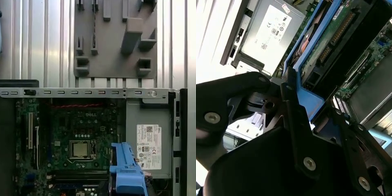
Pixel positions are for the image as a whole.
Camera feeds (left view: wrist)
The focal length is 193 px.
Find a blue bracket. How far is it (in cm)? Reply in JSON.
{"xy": [128, 174], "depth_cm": 13.3}
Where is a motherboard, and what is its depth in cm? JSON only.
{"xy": [80, 140], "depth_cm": 46.4}
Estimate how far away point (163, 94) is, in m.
0.32
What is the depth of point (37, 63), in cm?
47.6
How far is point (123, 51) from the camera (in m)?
0.47
